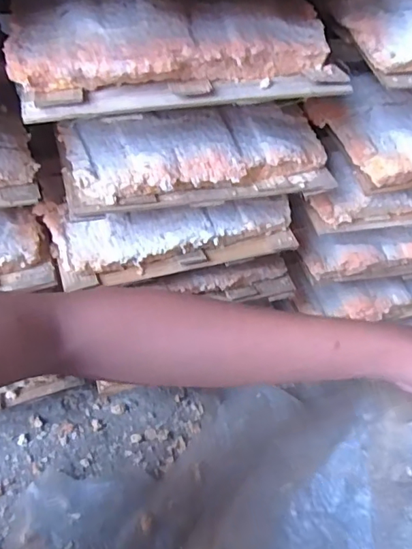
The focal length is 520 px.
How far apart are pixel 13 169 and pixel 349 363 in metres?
0.284

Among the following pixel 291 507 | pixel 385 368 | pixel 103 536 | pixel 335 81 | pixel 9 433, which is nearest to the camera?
pixel 385 368

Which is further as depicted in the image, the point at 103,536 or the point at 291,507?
the point at 103,536

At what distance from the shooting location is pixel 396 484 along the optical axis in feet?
1.181

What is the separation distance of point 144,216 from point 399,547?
1.056 feet

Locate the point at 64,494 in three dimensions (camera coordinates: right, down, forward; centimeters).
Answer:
(-16.6, 25.7, 61.7)

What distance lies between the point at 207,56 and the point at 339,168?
245mm

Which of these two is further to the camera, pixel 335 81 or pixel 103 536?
pixel 103 536

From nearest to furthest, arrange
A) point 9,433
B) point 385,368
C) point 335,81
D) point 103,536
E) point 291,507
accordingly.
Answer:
point 385,368, point 335,81, point 291,507, point 103,536, point 9,433

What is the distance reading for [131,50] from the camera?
0.332 metres

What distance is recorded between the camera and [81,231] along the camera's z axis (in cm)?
45.4

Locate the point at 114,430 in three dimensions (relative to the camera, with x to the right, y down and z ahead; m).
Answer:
(-0.121, 0.205, 0.690)

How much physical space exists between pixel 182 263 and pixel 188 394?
0.318m

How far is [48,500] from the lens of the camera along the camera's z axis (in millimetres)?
615

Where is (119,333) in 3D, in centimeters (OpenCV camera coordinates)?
(-5.3, 3.6, 31.8)

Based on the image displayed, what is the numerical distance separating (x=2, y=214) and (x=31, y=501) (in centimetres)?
35.9

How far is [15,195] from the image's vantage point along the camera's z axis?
1.312ft

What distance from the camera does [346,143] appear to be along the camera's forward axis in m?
0.467

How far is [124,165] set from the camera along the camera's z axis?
1.316 feet

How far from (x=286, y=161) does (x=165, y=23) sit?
0.148 metres

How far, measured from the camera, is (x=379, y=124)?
0.469 metres

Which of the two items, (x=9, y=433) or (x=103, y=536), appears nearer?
(x=103, y=536)

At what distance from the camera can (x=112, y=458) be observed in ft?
2.177
